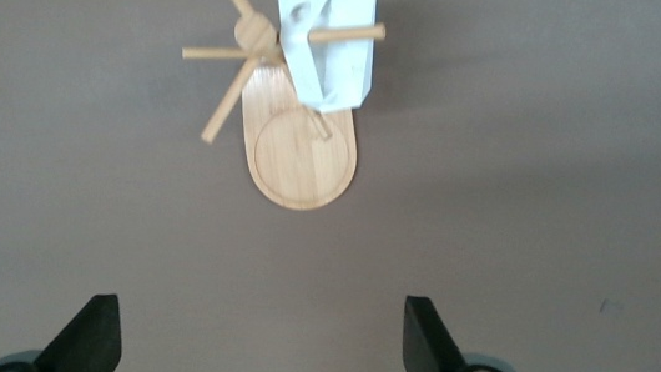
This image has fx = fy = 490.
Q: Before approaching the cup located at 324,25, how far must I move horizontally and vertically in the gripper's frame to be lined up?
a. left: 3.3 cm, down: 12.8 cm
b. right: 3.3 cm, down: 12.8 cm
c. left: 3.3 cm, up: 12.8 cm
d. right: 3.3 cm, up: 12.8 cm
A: d. right: 3.3 cm, up: 12.8 cm
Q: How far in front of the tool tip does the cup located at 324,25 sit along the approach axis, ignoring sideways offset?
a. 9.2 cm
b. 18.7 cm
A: b. 18.7 cm
